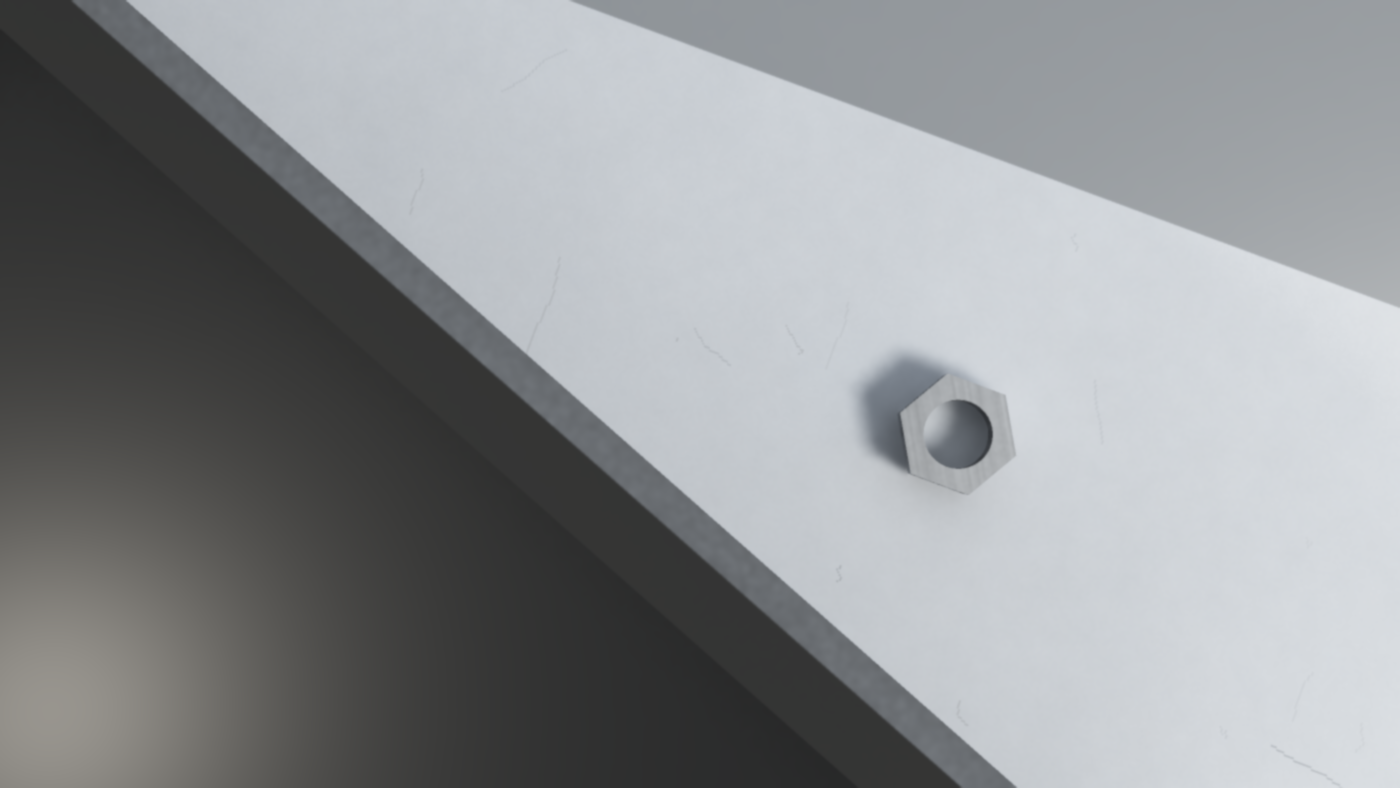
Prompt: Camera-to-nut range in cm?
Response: about 44.6 cm

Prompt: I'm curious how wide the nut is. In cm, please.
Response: about 1.9 cm

